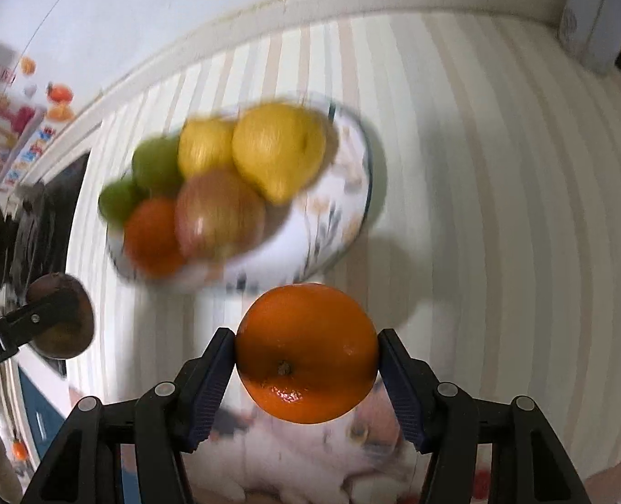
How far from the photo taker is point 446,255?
17.4 cm

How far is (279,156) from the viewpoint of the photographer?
6.35 inches

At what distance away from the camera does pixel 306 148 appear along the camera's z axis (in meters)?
0.16

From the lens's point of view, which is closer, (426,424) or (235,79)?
(426,424)

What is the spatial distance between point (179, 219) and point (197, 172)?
0.04m

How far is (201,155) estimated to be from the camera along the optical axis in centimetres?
18.5

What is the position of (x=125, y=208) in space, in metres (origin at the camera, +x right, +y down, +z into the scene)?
(-0.172, -0.041, 0.221)

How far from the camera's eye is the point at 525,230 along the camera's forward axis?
0.16 m

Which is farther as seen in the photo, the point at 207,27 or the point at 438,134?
the point at 207,27

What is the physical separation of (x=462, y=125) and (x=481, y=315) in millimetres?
143

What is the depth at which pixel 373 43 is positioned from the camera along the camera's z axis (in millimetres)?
222

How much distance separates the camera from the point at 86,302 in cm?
15.4

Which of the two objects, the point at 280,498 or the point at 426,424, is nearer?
the point at 426,424

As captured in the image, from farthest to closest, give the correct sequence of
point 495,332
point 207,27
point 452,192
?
point 207,27 → point 452,192 → point 495,332

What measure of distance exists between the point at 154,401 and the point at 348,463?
17.1 centimetres

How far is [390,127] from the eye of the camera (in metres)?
0.20

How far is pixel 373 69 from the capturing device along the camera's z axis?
0.22m

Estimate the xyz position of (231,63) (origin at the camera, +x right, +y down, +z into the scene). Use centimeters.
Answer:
(-9.4, -23.0, 27.9)

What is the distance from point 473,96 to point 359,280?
0.602 feet

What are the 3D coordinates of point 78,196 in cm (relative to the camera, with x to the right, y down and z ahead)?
(-39.6, -10.0, 35.8)

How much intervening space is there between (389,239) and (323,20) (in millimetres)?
270

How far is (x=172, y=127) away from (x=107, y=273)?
0.20 metres

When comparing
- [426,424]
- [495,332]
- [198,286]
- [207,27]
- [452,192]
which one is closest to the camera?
[426,424]
